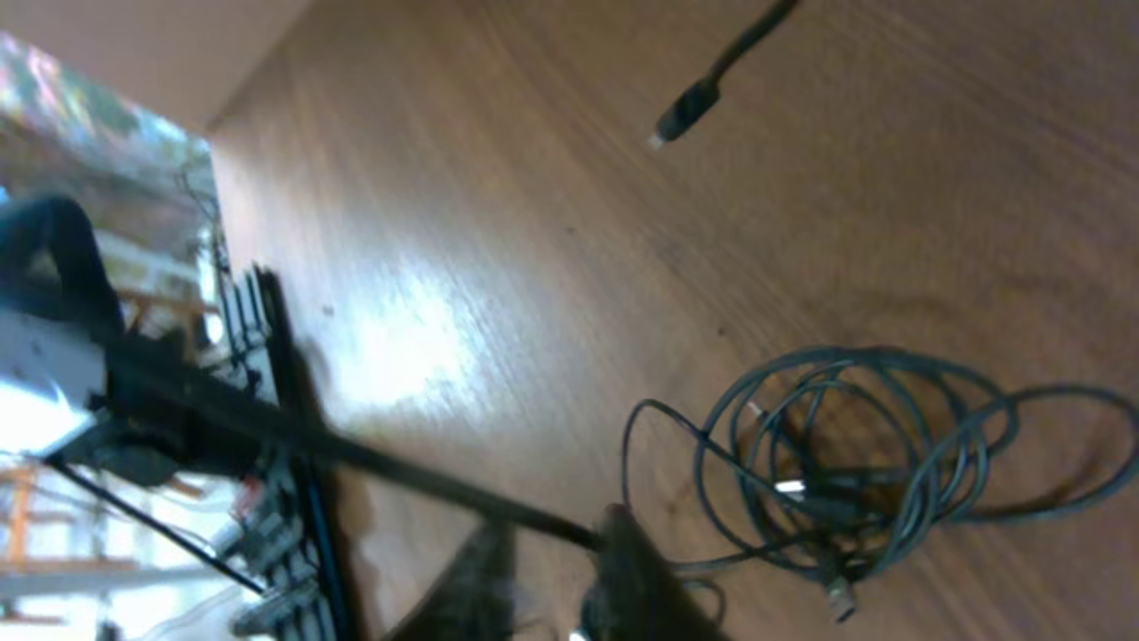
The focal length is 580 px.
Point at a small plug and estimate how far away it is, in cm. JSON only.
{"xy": [698, 98], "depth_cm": 37.2}
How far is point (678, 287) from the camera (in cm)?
35.1
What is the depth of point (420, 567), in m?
0.387
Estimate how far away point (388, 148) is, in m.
0.558
